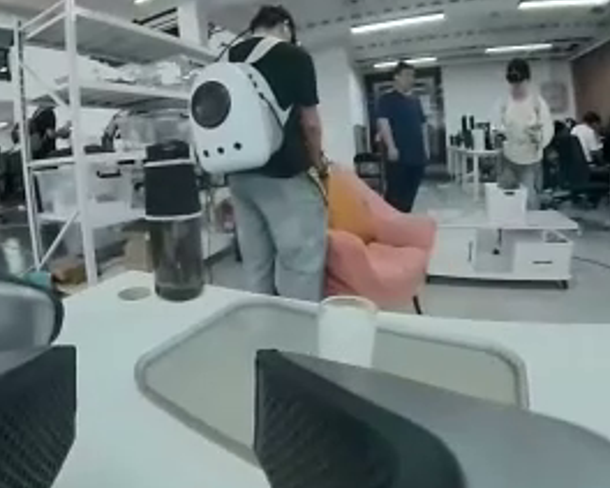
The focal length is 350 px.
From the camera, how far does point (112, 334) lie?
430mm

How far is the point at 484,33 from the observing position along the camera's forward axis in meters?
5.28

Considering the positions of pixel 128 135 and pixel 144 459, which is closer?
pixel 144 459

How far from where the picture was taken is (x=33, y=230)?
5.828 feet

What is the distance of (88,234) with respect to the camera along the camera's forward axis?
1626 millimetres

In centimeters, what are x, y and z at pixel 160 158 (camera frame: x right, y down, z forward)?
(-21.3, -12.7, 48.5)

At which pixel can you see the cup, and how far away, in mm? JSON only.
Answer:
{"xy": [345, 327], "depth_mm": 351}

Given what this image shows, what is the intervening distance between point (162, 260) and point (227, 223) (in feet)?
10.77

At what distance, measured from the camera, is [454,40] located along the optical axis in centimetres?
543.5

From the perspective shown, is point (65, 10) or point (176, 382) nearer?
point (176, 382)

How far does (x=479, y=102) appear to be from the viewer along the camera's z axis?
5.88 metres

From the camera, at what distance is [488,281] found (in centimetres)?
261.4

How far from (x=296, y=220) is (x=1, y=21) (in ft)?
28.90

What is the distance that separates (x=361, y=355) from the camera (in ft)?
1.14

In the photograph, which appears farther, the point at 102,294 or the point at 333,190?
the point at 333,190

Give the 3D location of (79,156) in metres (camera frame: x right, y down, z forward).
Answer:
(-1.160, -0.442, 1.526)

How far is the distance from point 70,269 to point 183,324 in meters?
1.94

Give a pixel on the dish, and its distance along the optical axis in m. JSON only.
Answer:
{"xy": [447, 371], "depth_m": 0.397}

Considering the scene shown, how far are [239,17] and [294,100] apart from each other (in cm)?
363.4
